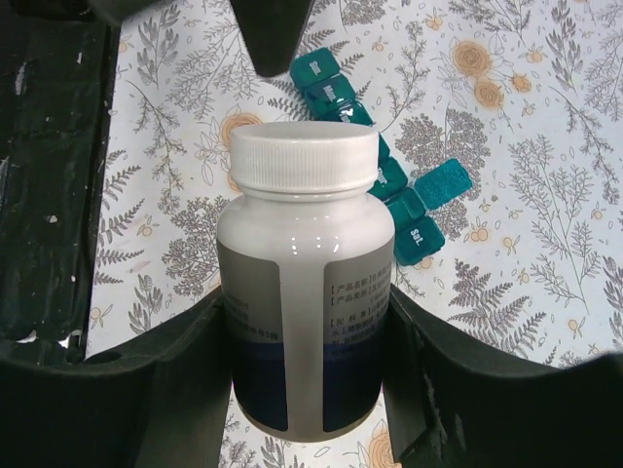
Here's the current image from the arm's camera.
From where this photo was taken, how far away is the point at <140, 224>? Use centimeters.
30.9 centimeters
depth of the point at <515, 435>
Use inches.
2.1 inches
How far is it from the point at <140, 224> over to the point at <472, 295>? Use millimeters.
281 millimeters
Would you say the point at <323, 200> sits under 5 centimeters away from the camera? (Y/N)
N
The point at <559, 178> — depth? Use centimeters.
35.5 centimeters
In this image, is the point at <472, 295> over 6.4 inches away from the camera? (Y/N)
Y
